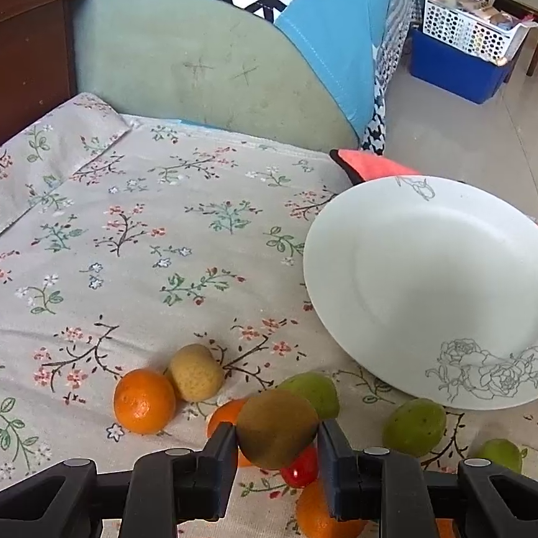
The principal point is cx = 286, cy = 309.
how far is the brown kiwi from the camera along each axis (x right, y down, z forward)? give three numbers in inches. (-0.1, 1.2, 5.5)
